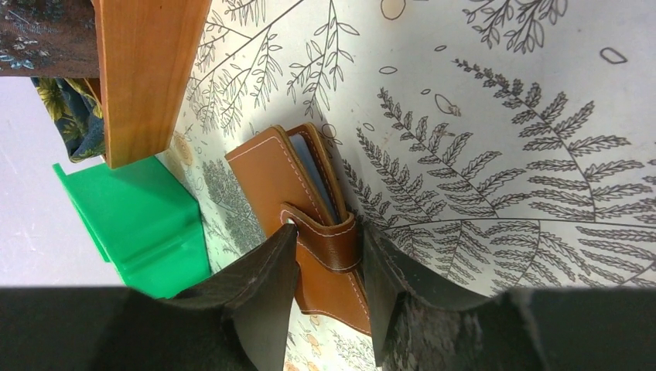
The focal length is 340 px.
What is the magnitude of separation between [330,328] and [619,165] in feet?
0.618

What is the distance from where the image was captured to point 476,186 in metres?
0.105

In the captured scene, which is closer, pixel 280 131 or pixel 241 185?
pixel 280 131

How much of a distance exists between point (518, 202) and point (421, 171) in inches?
1.28

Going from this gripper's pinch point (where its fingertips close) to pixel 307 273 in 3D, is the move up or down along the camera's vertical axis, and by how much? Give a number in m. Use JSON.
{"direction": "down", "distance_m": 0.024}

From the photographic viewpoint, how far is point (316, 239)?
143mm

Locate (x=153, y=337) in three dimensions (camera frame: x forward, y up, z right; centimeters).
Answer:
(3.8, -1.7, -2.0)

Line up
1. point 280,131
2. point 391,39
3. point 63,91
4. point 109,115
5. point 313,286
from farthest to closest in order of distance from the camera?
point 63,91 → point 109,115 → point 313,286 → point 280,131 → point 391,39

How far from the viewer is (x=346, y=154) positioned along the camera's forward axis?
5.53 inches

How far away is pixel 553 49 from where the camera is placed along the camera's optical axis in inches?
3.03

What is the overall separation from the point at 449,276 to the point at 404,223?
26mm

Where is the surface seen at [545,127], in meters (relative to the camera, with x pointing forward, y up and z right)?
(0.085, 0.016, 0.055)

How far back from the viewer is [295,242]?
136 mm

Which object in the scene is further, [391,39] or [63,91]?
[63,91]

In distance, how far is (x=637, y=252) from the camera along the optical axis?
0.082 meters

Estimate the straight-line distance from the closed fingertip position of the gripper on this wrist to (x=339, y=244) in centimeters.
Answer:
1.3

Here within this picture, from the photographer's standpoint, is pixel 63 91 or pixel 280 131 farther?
pixel 63 91

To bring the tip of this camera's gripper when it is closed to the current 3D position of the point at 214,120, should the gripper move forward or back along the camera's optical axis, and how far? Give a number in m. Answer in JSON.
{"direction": "forward", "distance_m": 0.062}

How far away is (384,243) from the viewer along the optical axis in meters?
0.114

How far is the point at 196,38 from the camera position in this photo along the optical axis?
0.179 meters

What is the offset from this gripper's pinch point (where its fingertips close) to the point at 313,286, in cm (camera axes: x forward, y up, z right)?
(1.9, -3.1, -0.8)

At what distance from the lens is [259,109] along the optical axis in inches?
6.72

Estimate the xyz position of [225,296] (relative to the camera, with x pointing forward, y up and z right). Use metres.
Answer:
(0.068, -0.022, -0.022)

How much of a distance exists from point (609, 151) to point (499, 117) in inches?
1.03

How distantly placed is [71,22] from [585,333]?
0.621 ft

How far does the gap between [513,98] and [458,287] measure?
0.051 m

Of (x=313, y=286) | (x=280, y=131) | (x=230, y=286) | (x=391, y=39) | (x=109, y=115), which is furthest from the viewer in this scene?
(x=109, y=115)
